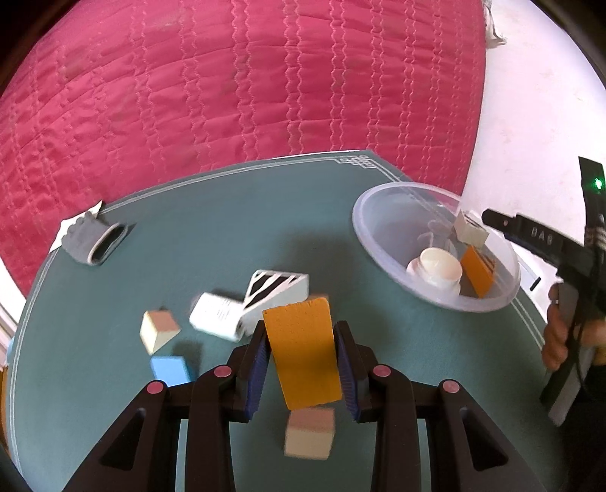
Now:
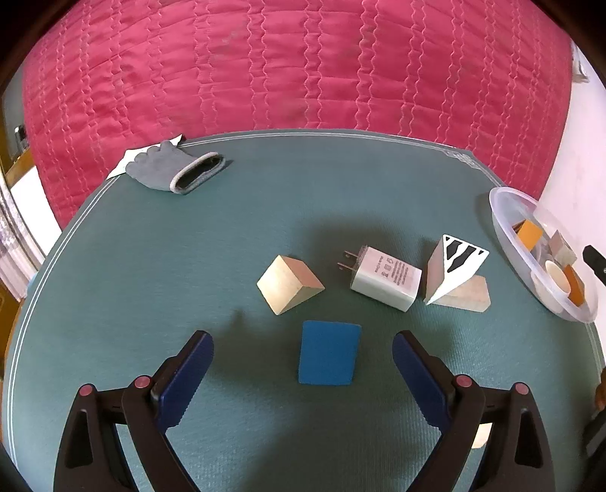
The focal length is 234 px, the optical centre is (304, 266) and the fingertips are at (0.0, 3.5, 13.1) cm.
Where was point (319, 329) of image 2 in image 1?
[158, 365]
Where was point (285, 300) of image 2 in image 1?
[152, 344]
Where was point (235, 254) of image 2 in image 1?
[129, 312]
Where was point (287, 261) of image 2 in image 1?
[151, 315]
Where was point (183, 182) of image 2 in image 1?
[98, 254]
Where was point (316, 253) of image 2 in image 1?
[179, 302]
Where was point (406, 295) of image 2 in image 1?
[227, 328]
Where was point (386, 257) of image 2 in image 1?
[215, 299]
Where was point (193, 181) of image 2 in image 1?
[105, 251]
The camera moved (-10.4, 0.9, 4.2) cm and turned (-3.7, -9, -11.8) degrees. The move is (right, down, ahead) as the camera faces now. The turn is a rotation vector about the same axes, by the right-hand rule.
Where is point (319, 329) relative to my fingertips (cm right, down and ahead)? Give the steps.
In image 1: (158, 365)
Lens distortion: too large to triangulate
Depth: about 11.6 cm
Right of the camera: about 0.7 cm
Down from the camera: about 3.3 cm
From the fingertips = (right, down, depth) - fingertips = (0.7, 3.3, 11.6) - (0.0, 3.5, 13.1) = (0.7, -0.2, -1.5) cm
Between the fingers? yes
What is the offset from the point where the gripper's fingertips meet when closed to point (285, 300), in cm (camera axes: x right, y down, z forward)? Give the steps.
In image 1: (152, 344)
Lens distortion: too large to triangulate
Depth: about 14.6 cm
Right of the camera = (x - centre x) * depth / focal length = (285 - 304) * 14.6 / 234 = -1.2 cm
Down from the camera = (y - centre y) * depth / focal length = (300 - 266) * 14.6 / 234 = 2.1 cm
From the fingertips = (right, down, depth) - fingertips = (-1.2, 2.1, 14.6) - (0.0, 3.5, 13.1) = (-1.2, -1.4, 1.5) cm
Between the fingers? no
